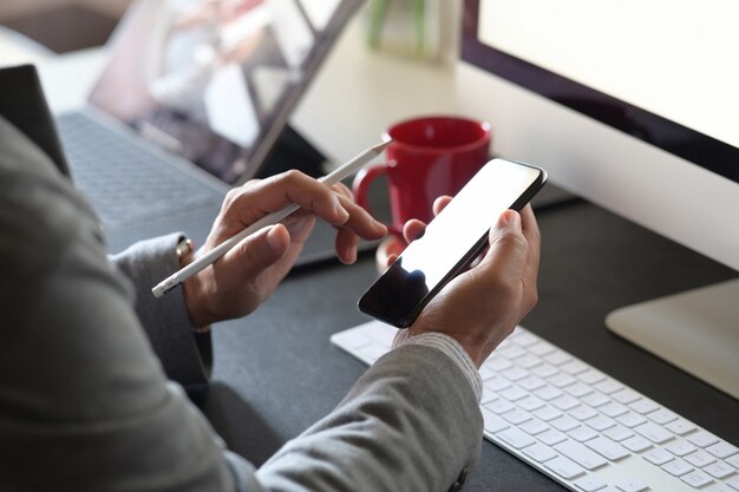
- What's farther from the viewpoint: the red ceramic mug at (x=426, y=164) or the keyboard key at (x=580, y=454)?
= red ceramic mug
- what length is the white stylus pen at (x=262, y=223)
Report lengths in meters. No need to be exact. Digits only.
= 0.18
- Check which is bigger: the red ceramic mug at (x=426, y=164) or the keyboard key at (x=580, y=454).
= red ceramic mug
